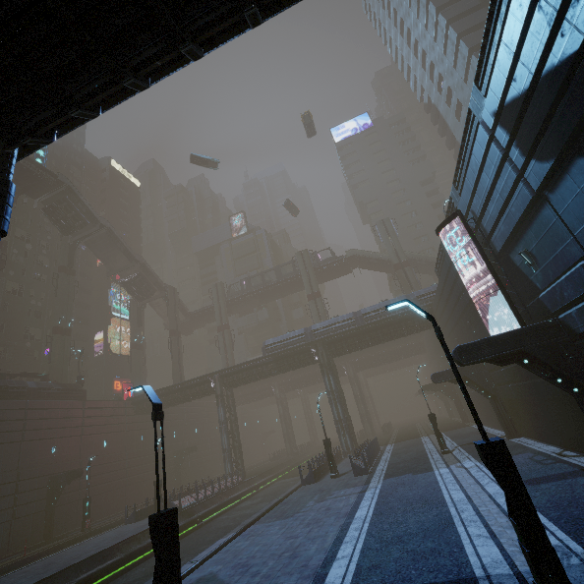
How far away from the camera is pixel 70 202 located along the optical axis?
41.7 metres

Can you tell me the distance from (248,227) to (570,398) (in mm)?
71170

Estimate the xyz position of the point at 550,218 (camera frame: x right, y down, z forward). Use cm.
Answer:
(806, -230, 979)

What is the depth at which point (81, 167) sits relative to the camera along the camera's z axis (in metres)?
60.8

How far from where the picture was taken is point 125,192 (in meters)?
73.4

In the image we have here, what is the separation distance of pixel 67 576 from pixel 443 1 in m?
63.5

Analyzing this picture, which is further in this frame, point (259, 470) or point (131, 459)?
point (259, 470)

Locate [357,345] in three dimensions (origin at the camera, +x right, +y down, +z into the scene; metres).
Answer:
(7.24, 5.87, 35.00)

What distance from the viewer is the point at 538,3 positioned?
705 cm

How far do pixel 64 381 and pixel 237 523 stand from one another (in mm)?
30067

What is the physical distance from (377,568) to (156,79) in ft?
44.3

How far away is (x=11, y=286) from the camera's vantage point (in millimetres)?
43226

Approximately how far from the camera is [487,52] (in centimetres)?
999

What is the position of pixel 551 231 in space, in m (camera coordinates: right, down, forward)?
(8.24, -1.94, 9.98)

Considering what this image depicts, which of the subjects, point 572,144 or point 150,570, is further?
point 150,570

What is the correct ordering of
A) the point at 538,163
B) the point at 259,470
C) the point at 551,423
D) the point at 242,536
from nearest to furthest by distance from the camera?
the point at 538,163 < the point at 242,536 < the point at 551,423 < the point at 259,470

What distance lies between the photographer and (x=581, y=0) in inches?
239

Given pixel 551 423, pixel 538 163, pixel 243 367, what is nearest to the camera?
pixel 538 163

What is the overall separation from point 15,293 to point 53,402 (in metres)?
20.8

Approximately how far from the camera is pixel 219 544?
49.4ft

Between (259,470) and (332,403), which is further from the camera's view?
(259,470)

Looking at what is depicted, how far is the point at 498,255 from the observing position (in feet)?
45.2

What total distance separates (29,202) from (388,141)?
7092 centimetres
